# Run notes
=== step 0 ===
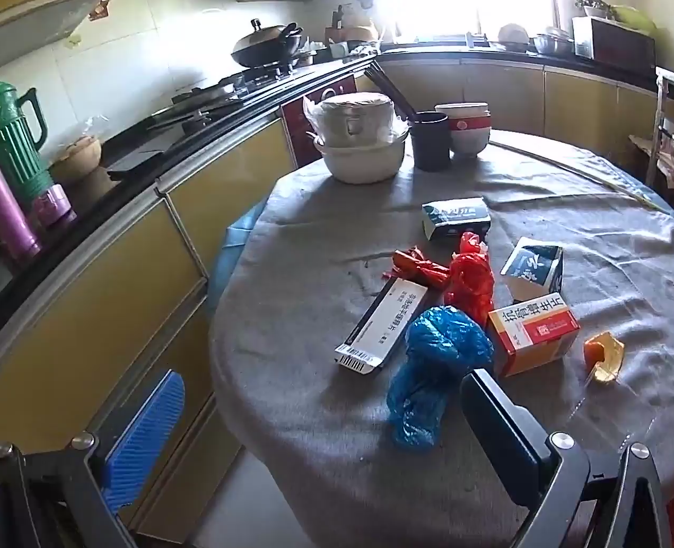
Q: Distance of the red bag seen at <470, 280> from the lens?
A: Maybe 294 mm.
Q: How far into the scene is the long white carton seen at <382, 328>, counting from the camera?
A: Somewhere near 317 mm.
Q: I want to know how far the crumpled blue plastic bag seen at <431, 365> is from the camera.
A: 243 mm from the camera.
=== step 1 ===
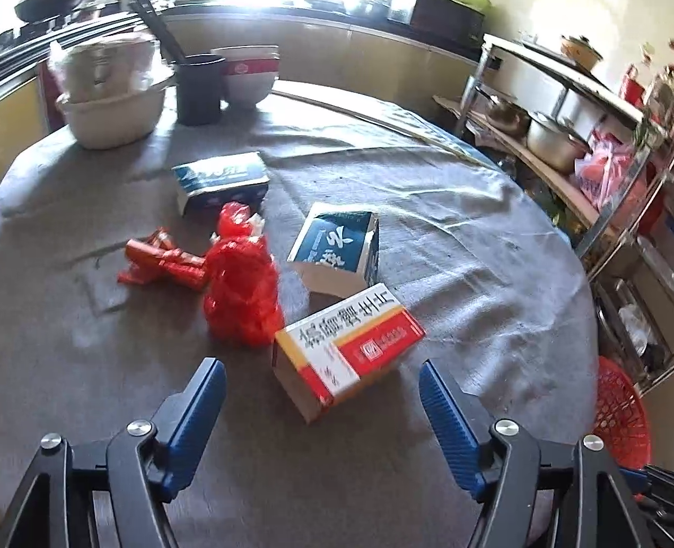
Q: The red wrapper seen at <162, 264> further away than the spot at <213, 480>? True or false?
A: True.
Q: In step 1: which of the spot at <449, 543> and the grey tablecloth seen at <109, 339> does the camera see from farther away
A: Looks like the grey tablecloth seen at <109, 339>.
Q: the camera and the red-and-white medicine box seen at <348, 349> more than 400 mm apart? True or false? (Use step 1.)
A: False.
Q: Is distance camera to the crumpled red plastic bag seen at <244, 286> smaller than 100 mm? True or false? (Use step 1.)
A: False.
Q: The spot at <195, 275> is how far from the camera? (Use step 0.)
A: Roughly 598 mm.
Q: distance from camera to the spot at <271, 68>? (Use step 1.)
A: Close to 450 mm.
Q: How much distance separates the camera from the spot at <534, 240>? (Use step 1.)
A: Estimated at 403 mm.
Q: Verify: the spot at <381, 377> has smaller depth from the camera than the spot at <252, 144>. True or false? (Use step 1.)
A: True.
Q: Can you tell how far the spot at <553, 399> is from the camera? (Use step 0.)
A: 232 mm.
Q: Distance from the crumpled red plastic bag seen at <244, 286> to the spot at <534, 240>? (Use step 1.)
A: About 404 mm, straight-line.
